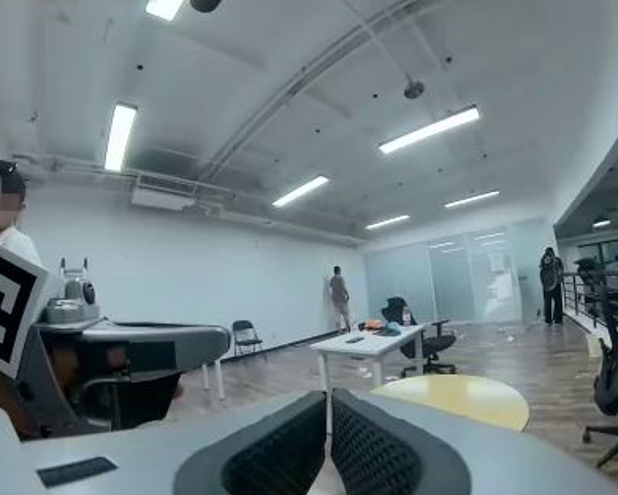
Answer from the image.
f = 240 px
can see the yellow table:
Yes
